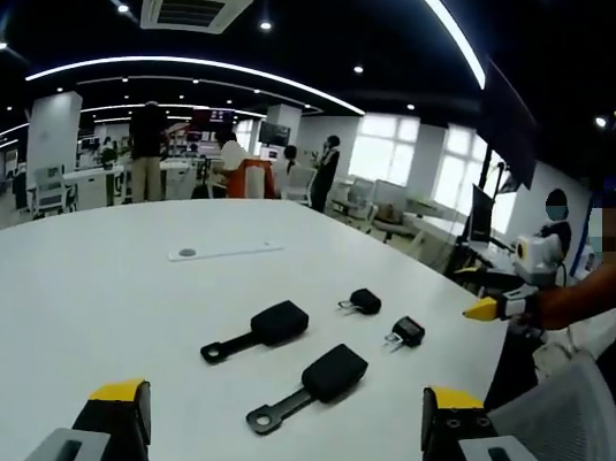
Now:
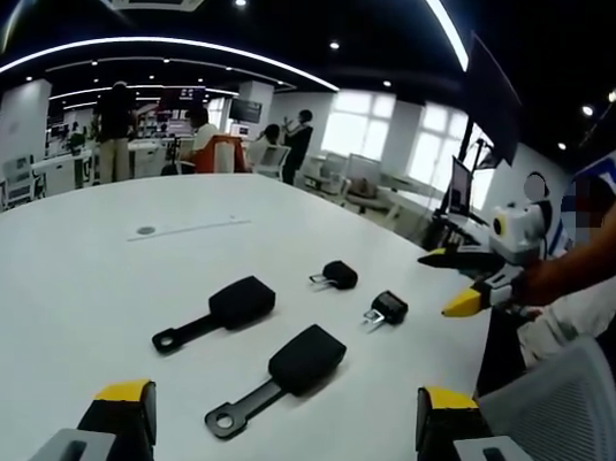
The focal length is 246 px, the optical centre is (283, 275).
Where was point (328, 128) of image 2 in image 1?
[355, 152]
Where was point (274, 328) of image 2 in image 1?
[307, 346]
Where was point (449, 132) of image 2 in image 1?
[472, 155]
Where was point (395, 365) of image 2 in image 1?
[411, 381]
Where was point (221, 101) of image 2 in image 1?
[250, 123]
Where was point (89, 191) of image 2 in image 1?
[122, 209]
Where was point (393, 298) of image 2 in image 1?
[411, 323]
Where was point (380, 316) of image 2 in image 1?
[399, 339]
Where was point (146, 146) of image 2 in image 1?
[177, 166]
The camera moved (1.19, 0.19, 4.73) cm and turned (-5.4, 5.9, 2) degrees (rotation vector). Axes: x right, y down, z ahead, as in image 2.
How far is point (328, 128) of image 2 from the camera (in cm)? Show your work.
Match in image 1: (355, 152)
Lens distortion: too large to triangulate
Depth ≈ 496.1 cm
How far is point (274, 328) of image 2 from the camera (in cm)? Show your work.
Match in image 1: (307, 346)
Lens distortion: small
With the camera's turn undone = (307, 346) rotated by (5.4, -5.9, -2) degrees = (283, 321)
Parallax in x = 283 − 274 = 9 px, too small to triangulate
Depth ≈ 29.7 cm
